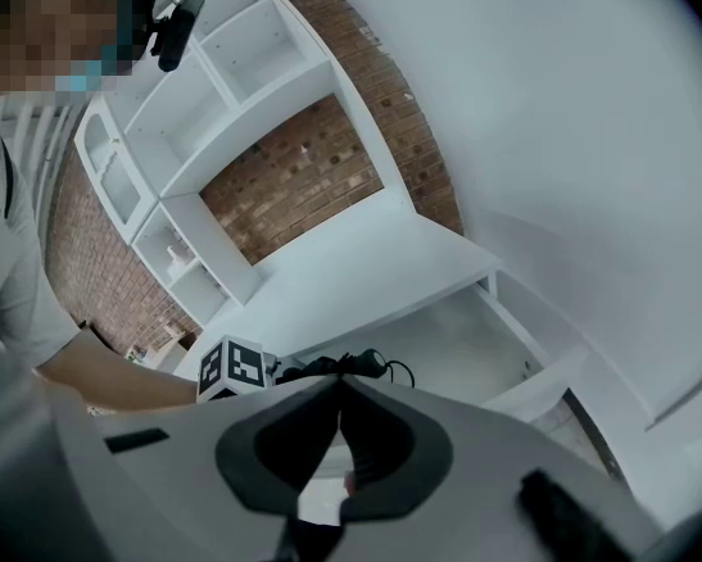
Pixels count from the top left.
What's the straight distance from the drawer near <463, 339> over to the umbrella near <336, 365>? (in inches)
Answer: 9.2 inches
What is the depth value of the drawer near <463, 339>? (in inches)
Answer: 12.6 inches
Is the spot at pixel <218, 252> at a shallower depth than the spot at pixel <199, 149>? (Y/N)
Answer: N
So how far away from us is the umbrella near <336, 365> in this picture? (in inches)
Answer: 9.9 inches
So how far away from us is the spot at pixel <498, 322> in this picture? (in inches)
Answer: 9.8 inches
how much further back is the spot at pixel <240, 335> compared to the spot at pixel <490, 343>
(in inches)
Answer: 9.4 inches
